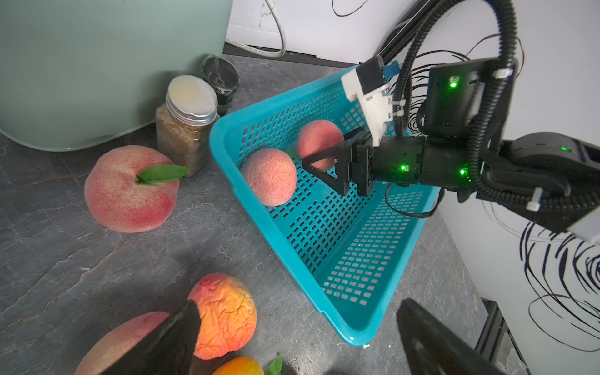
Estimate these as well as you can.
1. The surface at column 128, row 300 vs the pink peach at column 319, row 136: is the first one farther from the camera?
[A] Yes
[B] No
B
